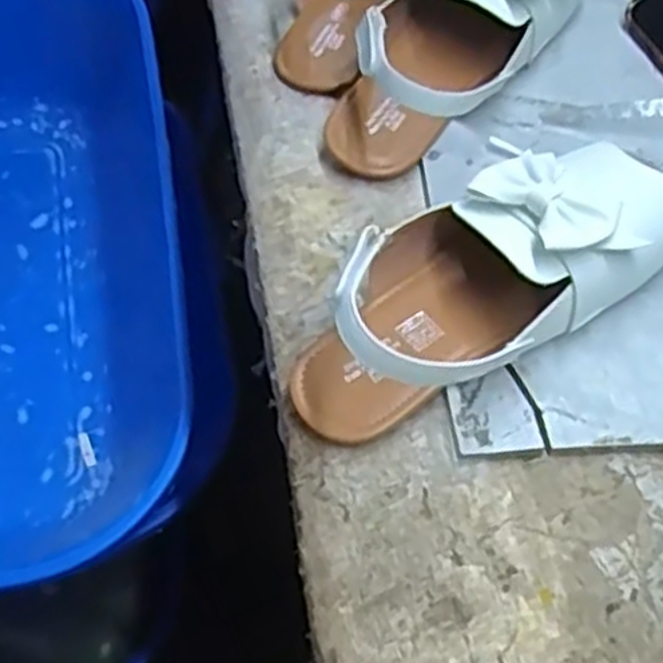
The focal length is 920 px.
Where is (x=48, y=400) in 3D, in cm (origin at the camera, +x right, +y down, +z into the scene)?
(-24.7, 5.9, 84.5)

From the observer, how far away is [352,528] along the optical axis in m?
0.40

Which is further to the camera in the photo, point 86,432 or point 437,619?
point 86,432

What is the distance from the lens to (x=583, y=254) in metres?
0.40

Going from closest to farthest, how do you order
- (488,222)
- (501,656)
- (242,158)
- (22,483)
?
(501,656), (488,222), (242,158), (22,483)

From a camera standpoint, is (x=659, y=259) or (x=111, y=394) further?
(x=111, y=394)

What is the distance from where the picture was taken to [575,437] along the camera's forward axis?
0.41m

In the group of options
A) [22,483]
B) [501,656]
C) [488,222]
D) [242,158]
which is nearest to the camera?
[501,656]

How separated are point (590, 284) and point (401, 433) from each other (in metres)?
0.11

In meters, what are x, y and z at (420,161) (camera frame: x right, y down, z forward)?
(0.049, -0.094, 0.503)

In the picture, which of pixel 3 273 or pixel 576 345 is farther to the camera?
pixel 3 273

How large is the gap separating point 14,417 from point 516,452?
22.06 inches

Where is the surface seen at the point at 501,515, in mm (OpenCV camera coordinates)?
(73, 78, 396)

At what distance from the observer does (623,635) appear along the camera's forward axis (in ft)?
1.20

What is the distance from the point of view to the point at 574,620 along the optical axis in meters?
0.37

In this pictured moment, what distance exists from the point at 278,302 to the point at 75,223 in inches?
20.16

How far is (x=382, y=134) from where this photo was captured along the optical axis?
0.51 metres

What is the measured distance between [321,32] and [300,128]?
0.243 ft

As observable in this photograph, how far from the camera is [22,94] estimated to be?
3.090 ft

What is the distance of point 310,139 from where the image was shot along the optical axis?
51.7cm

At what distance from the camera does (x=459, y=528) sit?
0.39m

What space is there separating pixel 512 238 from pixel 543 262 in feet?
0.07
